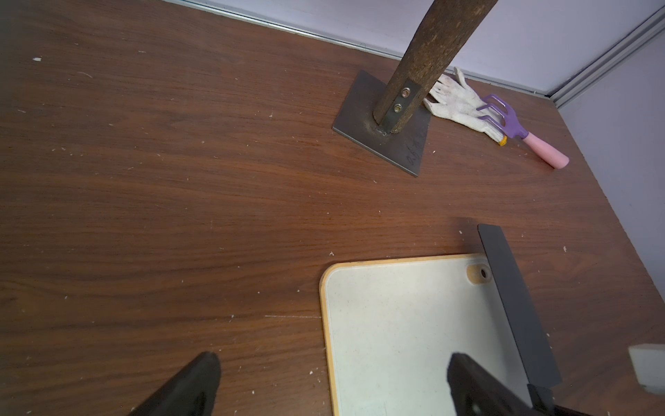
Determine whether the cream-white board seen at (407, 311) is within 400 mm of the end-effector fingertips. Yes
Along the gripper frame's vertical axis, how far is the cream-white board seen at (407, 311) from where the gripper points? Down 114 mm
